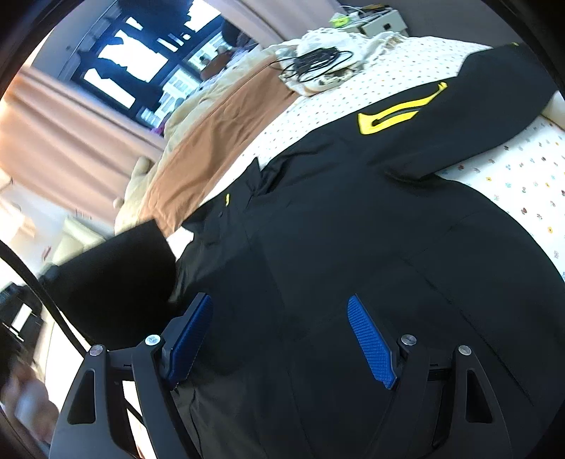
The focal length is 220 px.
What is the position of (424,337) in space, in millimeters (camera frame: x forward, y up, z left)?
(141, -81, -118)

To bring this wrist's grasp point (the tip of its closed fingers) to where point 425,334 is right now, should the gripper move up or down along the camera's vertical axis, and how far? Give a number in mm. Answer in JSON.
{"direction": "down", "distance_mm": 42}

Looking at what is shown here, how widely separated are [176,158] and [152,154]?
79.2 centimetres

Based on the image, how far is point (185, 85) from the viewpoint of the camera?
1.649 metres

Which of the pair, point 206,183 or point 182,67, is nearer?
point 206,183

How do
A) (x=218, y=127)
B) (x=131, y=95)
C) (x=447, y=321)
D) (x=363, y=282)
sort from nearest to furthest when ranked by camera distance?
(x=447, y=321)
(x=363, y=282)
(x=218, y=127)
(x=131, y=95)

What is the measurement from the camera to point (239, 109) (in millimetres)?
582

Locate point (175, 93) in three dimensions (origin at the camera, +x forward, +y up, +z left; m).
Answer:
(1.609, 1.382, 0.993)

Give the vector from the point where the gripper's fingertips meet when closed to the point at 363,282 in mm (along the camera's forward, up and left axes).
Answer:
(78, -7, -81)

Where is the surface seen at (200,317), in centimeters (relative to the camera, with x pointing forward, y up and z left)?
(9.0, -3.5, 3.5)

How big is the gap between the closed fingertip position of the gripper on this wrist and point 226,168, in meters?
0.579

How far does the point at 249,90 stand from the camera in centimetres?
56.4

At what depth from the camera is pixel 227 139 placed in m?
0.609

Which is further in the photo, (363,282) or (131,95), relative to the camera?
(131,95)

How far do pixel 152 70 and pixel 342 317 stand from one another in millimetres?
2421

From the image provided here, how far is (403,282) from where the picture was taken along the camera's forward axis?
0.179 m

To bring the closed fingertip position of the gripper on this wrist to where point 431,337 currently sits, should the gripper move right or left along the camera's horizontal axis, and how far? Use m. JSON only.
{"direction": "right", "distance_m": 0.122}

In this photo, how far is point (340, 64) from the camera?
414 millimetres

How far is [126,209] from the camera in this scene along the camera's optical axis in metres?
0.976

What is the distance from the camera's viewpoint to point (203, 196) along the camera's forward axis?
2.120 feet

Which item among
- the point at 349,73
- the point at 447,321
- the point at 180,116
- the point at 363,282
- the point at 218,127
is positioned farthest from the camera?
the point at 180,116

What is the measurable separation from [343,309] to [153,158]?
1450mm

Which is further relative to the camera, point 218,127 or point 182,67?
point 182,67

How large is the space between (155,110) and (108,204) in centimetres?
86.0

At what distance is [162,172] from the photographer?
644 millimetres

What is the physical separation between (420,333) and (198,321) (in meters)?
0.167

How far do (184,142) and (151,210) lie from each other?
0.858ft
